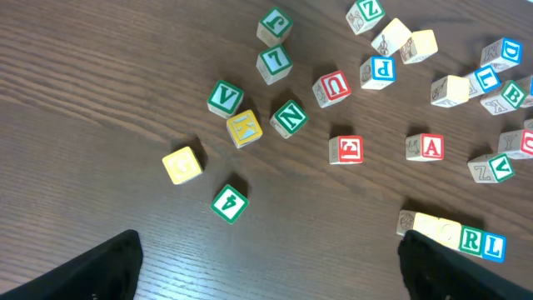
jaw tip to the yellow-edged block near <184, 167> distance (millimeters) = 200
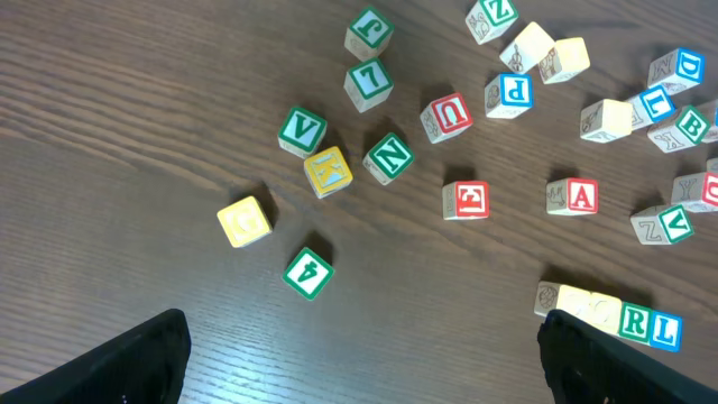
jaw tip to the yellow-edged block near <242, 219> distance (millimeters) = 201
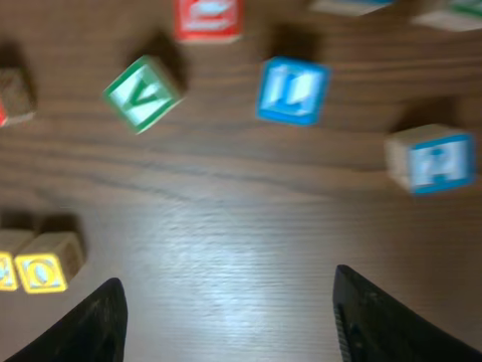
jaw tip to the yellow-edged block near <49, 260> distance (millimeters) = 166
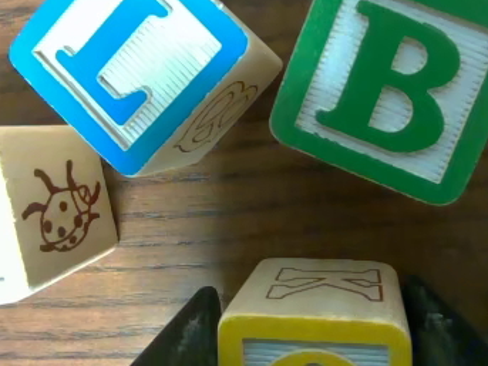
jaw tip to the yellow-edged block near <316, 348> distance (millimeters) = 25
